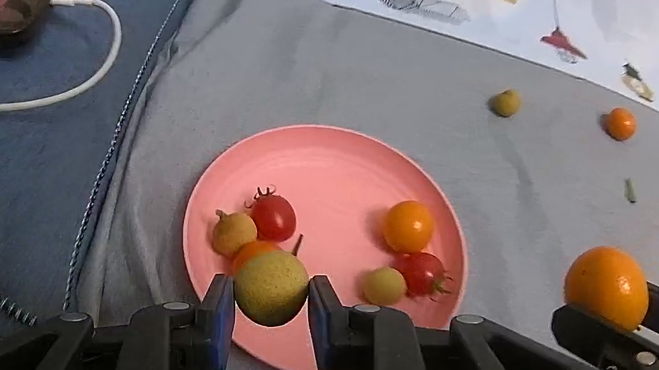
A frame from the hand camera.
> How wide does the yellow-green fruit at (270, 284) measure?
The yellow-green fruit at (270, 284): about 2.3 cm.
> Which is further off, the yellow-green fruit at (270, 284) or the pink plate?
The pink plate sits farther back.
